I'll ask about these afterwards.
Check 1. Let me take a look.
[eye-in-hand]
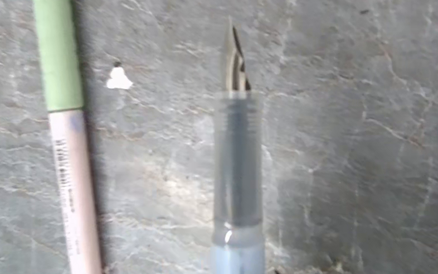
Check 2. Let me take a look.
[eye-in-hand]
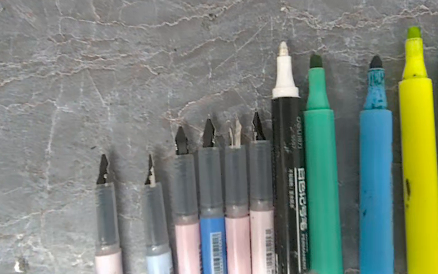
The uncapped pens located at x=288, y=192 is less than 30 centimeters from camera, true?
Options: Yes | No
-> Yes
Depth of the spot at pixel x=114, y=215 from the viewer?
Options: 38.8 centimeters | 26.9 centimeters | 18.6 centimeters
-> 18.6 centimeters
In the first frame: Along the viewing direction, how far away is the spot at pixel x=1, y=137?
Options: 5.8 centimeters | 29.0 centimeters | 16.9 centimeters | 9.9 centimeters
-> 16.9 centimeters
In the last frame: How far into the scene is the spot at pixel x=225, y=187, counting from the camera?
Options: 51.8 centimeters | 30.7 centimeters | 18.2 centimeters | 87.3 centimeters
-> 18.2 centimeters
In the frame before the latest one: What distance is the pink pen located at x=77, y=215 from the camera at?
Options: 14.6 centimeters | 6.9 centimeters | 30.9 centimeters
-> 14.6 centimeters
